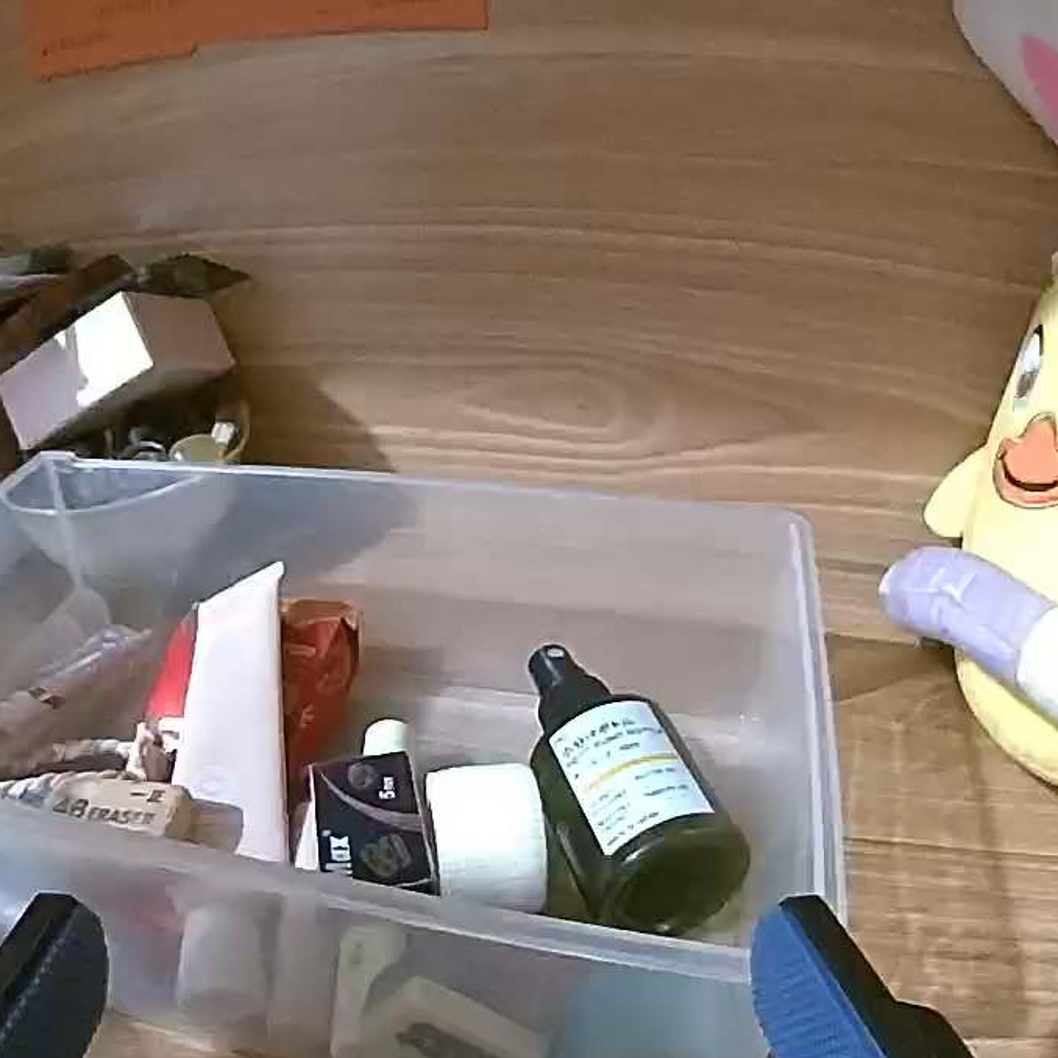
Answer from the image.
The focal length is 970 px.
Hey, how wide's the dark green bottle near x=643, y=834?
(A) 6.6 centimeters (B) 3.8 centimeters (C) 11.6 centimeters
B
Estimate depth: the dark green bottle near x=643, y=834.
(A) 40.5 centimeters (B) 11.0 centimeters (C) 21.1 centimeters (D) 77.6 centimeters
C
